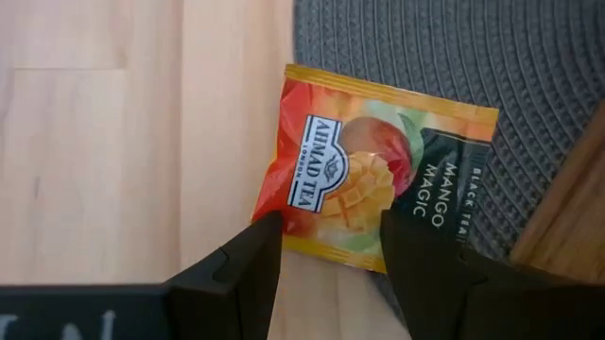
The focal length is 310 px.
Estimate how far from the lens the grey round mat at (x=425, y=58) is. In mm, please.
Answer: It's 110 mm away.
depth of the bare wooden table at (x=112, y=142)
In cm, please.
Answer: Estimated at 11.1 cm.
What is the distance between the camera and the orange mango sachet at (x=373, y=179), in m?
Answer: That's 0.101 m.
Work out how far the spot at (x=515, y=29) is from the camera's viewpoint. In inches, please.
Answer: Estimated at 4.4 in.
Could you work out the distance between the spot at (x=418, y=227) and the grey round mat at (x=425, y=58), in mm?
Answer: About 62 mm.
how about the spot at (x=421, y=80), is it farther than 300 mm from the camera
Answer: No.
